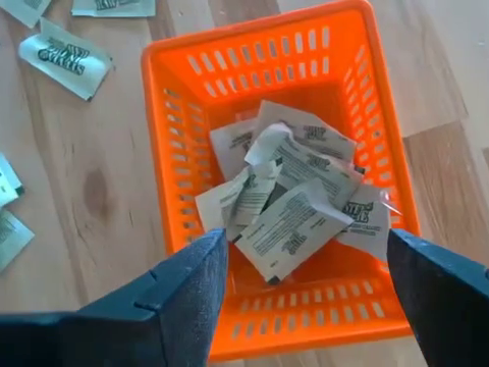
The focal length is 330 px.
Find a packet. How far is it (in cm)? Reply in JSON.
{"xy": [56, 51], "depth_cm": 22.6}
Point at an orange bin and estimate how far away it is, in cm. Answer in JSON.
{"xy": [299, 59], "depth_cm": 18.4}
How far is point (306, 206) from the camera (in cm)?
17.9
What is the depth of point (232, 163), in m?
0.204
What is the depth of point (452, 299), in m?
0.073
